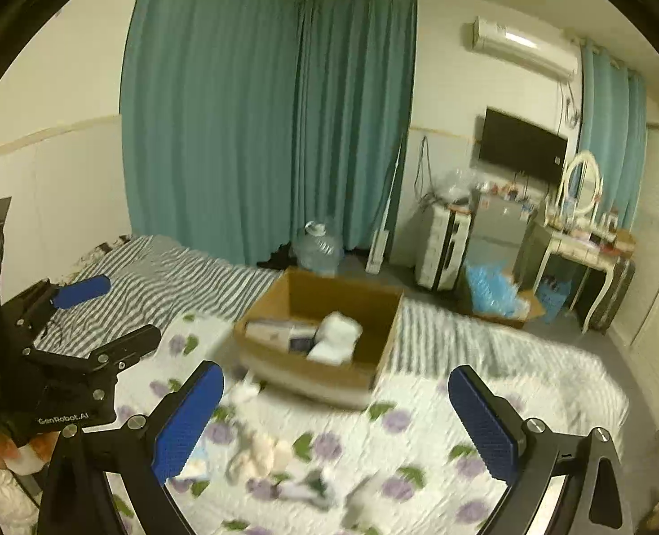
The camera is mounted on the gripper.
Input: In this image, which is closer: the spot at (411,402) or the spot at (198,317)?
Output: The spot at (411,402).
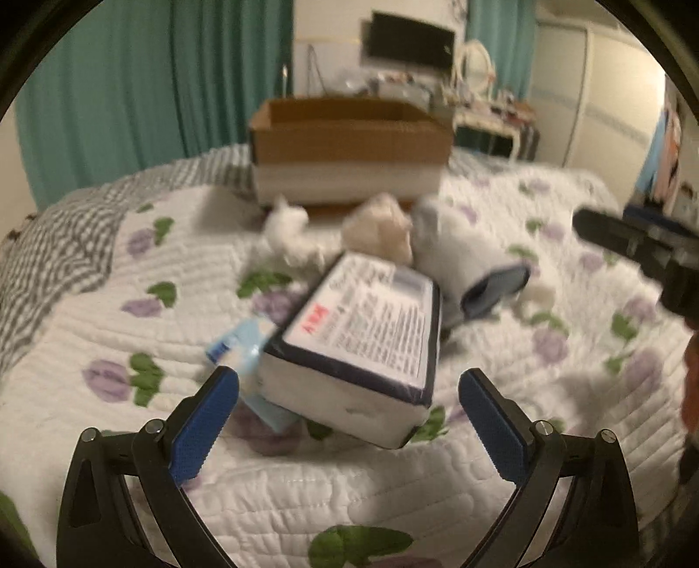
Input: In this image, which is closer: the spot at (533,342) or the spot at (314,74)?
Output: The spot at (533,342).
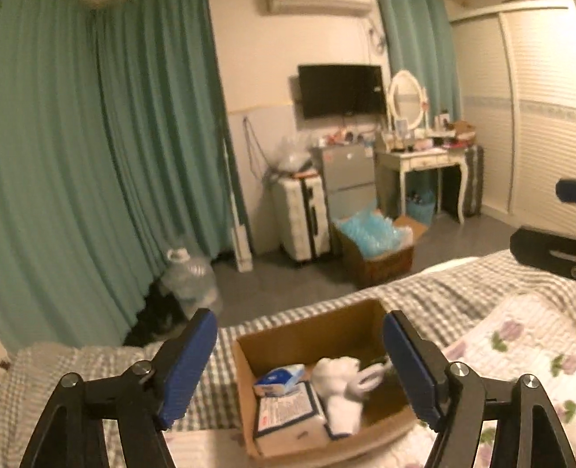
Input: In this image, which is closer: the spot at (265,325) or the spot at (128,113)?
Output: The spot at (265,325).
